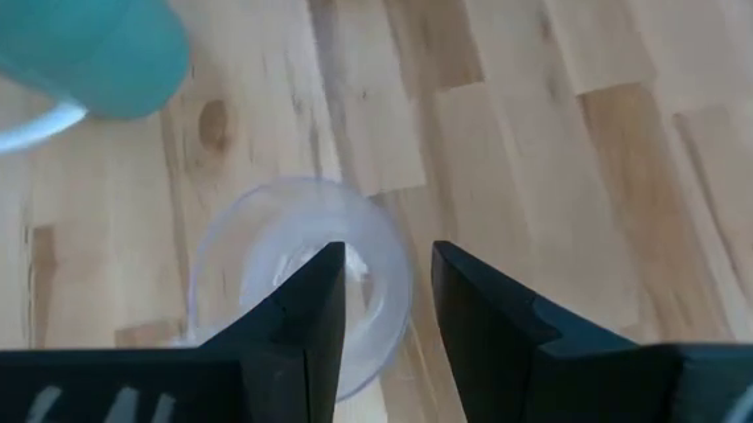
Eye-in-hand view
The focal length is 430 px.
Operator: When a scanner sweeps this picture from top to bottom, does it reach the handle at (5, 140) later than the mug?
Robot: Yes.
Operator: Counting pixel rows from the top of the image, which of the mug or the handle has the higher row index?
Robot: The handle.
